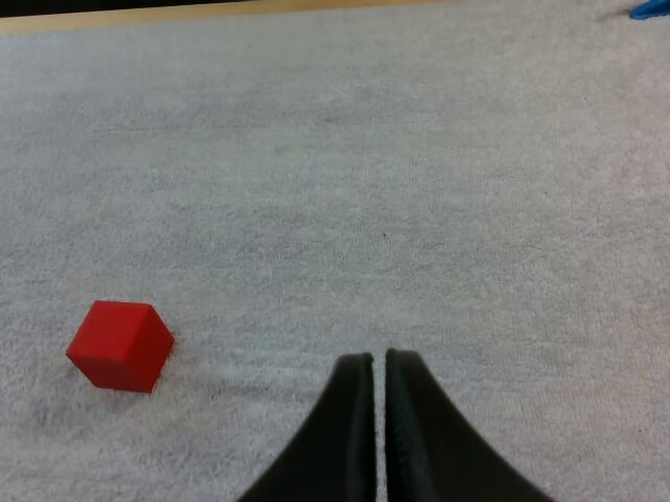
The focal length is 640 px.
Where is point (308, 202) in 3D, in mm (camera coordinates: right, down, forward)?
(-25, -42, 457)

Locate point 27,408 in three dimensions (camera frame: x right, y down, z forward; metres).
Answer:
(-0.183, 0.086, 0.374)

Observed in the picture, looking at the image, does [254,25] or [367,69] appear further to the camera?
[254,25]

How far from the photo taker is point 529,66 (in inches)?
20.93

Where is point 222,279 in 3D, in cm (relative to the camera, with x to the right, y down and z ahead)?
(-7.9, 1.2, 41.8)

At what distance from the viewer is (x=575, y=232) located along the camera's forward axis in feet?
1.287

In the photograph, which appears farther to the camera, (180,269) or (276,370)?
(180,269)

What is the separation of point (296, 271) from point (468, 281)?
10.9 cm

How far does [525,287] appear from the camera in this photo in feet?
1.212

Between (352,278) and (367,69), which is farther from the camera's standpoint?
(367,69)

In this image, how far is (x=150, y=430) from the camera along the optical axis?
346 mm

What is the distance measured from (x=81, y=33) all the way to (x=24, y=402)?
47.7 centimetres

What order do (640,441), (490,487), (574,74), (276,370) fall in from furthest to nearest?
(574,74) → (276,370) → (640,441) → (490,487)

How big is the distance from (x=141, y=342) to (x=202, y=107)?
28.2 centimetres

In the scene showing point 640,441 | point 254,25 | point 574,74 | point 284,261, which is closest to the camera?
point 640,441

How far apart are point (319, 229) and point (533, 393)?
0.594 ft

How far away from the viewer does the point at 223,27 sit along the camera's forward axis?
668mm

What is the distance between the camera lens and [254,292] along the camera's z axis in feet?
1.325

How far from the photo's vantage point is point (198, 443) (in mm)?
335

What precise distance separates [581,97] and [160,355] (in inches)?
14.15

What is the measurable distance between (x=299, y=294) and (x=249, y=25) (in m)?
0.383

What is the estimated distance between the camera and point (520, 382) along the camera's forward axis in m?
0.327

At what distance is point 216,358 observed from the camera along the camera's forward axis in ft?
1.221
